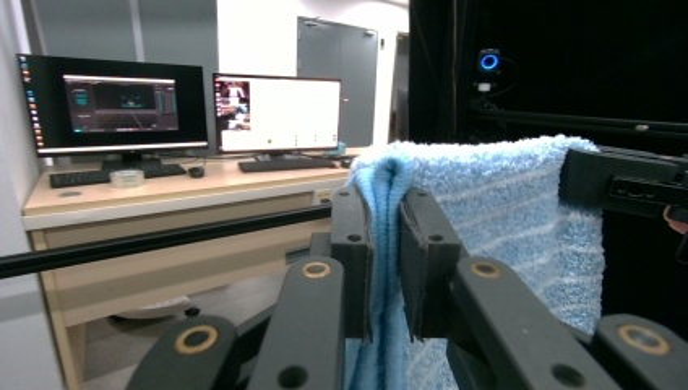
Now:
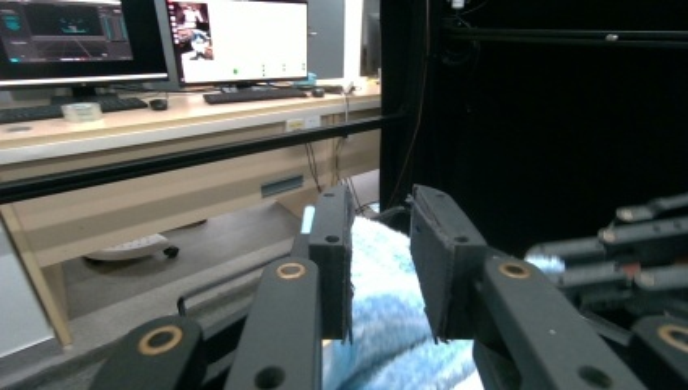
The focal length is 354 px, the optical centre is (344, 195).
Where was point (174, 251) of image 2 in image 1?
[195, 311]
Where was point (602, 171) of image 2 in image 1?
[643, 259]
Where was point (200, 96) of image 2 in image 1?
[235, 164]
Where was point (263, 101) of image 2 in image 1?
[294, 171]
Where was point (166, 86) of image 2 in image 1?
[205, 153]
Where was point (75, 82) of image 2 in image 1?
[125, 149]
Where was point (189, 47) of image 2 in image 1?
[229, 120]
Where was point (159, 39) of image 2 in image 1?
[204, 112]
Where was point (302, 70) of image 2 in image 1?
[333, 141]
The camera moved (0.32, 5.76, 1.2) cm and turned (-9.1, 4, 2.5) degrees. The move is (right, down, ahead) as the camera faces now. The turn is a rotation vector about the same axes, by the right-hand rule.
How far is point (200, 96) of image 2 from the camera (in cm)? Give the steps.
Match in image 1: (235, 164)
Lens distortion: small
Without the rotation = (235, 164) rotated by (9.1, -4, -2.5) degrees = (201, 110)
Disparity in y = 110 - 96 = 14 px
Pixels from centre = 110 - 195 = -85 px
Depth = (focal length · move down - pixels from centre · move ahead) / disparity = (354 · 5.76 - (-85) · 1.2) / 14 = (2039.04 - (-102)) / 14 = 2141.04 / 14 = 152.9 cm
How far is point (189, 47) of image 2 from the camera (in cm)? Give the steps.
Match in image 1: (229, 120)
Lens distortion: small
Without the rotation = (229, 120) rotated by (9.1, -4, -2.5) degrees = (190, 62)
Disparity in y = 62 - 47 = 15 px
Pixels from centre = 62 - 195 = -133 px
Depth = (focal length · move down - pixels from centre · move ahead) / disparity = (354 · 5.76 - (-133) · 1.2) / 15 = (2039.04 - (-159.6)) / 15 = 2198.64 / 15 = 146.6 cm
